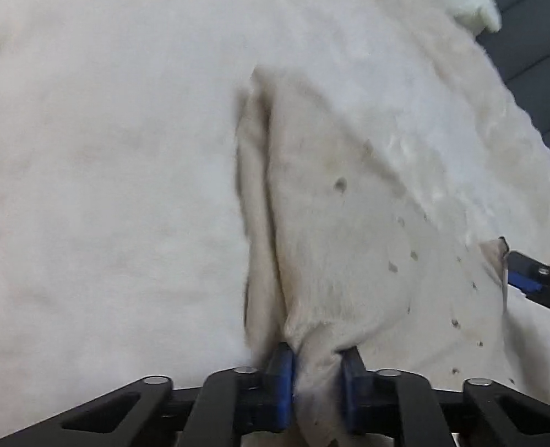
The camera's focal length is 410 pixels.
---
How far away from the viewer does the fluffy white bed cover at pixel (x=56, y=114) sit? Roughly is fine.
around 14 cm
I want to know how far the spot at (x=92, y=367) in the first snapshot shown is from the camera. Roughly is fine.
around 11 cm
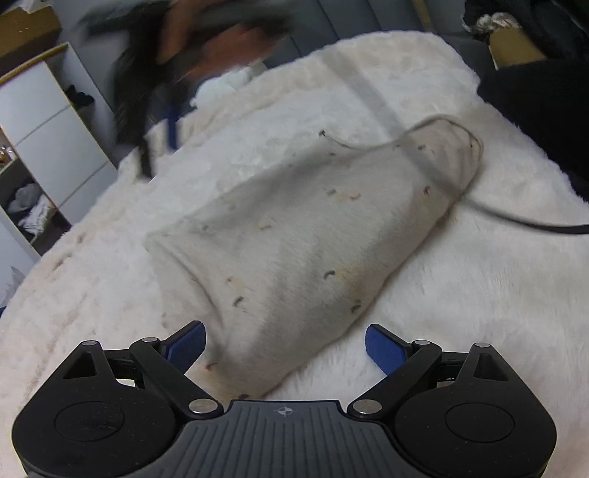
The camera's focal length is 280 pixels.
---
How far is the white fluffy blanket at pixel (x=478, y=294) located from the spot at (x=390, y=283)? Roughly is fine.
around 6 cm
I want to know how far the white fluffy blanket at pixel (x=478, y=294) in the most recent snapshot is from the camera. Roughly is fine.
around 14 cm
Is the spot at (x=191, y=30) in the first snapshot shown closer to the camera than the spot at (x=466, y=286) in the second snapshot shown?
no
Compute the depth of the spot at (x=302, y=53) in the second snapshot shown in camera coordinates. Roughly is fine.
around 98 cm
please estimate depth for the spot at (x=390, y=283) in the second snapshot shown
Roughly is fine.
around 18 cm
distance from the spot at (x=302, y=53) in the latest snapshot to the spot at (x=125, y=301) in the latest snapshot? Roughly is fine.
around 121 cm
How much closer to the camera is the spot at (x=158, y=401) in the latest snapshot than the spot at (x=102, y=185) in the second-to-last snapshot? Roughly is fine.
9 cm
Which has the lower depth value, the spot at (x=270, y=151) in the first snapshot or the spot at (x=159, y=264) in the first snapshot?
the spot at (x=159, y=264) in the first snapshot
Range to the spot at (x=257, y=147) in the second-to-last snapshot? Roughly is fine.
around 20 cm
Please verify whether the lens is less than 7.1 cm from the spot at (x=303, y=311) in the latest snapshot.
no
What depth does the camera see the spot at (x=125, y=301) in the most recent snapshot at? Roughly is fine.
around 35 cm
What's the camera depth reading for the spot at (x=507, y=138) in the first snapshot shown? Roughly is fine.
around 77 cm
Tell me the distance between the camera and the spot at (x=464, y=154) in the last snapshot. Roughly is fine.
around 18 cm
